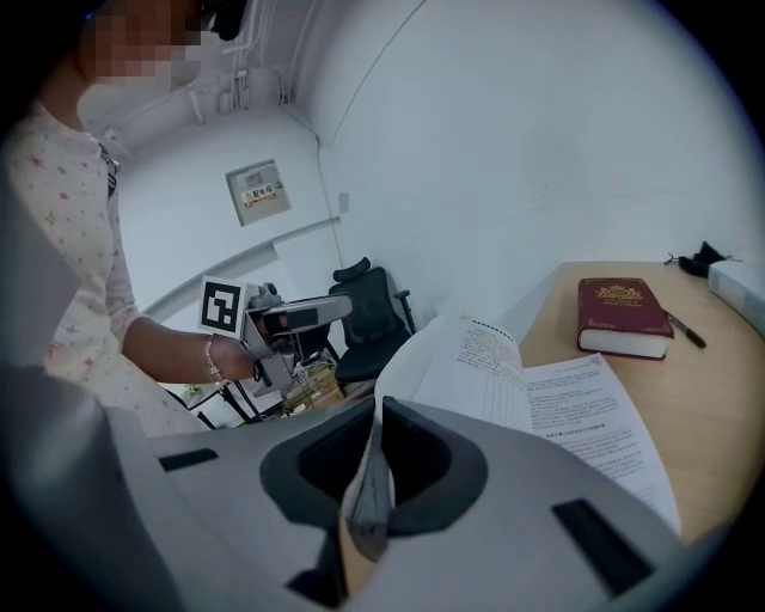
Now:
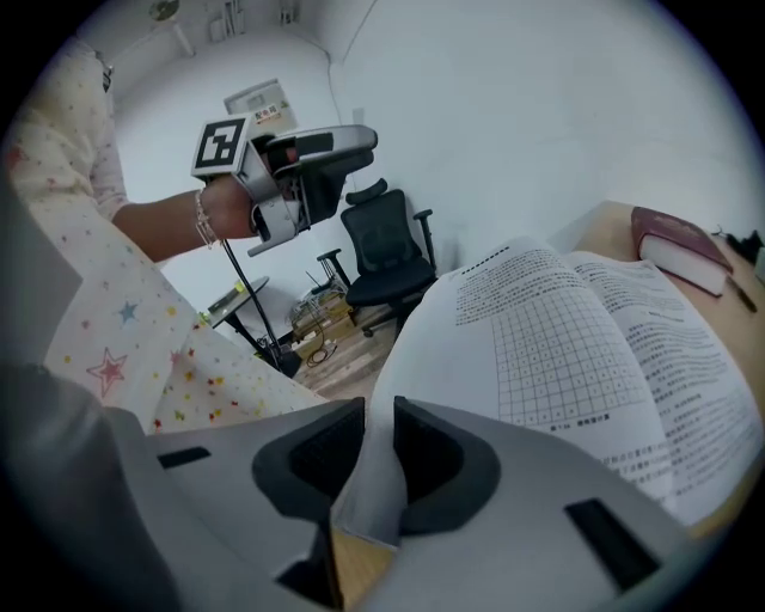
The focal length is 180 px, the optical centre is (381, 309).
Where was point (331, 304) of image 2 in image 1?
[320, 375]
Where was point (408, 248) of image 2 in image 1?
[391, 320]
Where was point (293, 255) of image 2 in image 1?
hidden
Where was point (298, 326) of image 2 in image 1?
[287, 398]
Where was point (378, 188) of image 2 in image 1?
[362, 266]
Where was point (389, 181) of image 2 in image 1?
[371, 259]
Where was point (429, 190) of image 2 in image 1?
[407, 267]
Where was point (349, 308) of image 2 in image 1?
[338, 382]
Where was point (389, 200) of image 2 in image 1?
[372, 277]
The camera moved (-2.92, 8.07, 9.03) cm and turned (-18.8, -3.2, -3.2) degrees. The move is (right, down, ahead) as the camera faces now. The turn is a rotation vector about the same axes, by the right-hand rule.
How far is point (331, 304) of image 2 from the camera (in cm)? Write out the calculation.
Match in image 1: (320, 375)
Lens distortion: small
Without the rotation = (320, 375) rotated by (18.8, 3.2, 3.2) degrees = (333, 310)
Disparity in y = 310 - 304 = 6 px, too small to triangulate
Depth by eye: about 145.8 cm
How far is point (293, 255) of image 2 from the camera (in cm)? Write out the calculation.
Match in image 1: hidden, so can't triangulate
Depth by eye: about 136.4 cm
